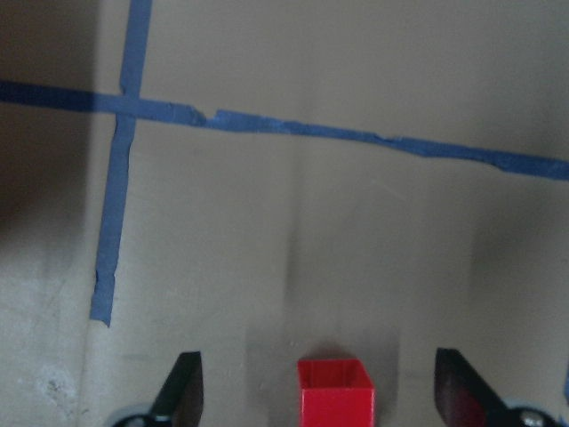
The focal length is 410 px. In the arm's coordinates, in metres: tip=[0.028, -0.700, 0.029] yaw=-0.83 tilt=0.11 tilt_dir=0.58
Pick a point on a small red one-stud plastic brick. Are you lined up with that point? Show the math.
Small red one-stud plastic brick: at (336, 387)
Where the gripper would land: (309, 334)
Gap right in the picture: about 0.009 m
Gap up in the picture: about -0.015 m
Picture right, in the arm's axes = (cos(yaw), sin(yaw)) = (cos(-0.83), sin(-0.83)) = (0.675, -0.738)
Picture up, in the arm's axes = (-sin(yaw), cos(yaw)) = (0.738, 0.675)
Move = gap right * picture right + gap up * picture up = 0.009 * (0.675, -0.738) + (-0.015) * (0.738, 0.675) = (-0.005, -0.017) m
Goal = tip + move = (0.028, -0.700) + (-0.005, -0.017) = (0.023, -0.717) m
Length of the move = sqrt((-0.005)^2 + (-0.017)^2) = 0.018 m
Lined up (within 0.02 m)? 0.018 < 0.02, so yes
